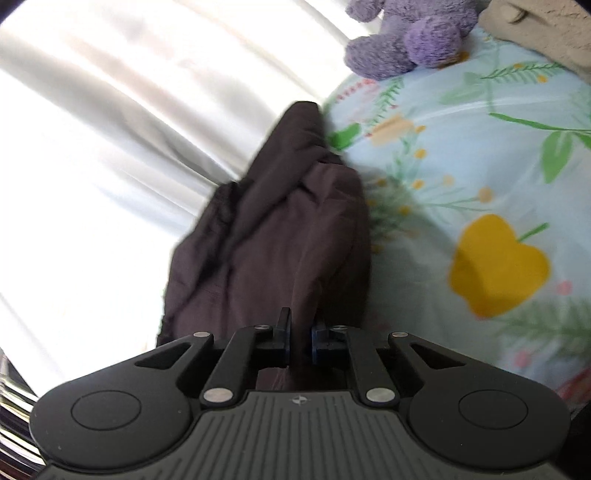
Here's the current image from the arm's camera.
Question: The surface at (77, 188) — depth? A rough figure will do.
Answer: 0.68 m

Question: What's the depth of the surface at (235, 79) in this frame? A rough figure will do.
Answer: 0.60 m

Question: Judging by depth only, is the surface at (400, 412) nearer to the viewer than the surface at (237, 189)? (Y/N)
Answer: Y

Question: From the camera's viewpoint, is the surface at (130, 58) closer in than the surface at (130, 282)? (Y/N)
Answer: Y

